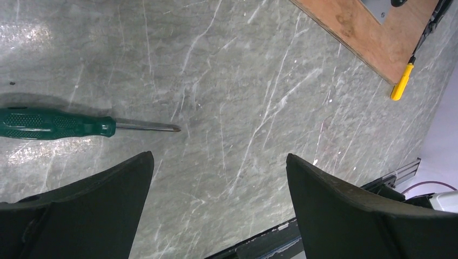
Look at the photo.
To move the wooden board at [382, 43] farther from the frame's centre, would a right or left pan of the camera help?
Left.
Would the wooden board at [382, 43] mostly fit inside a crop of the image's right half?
Yes.
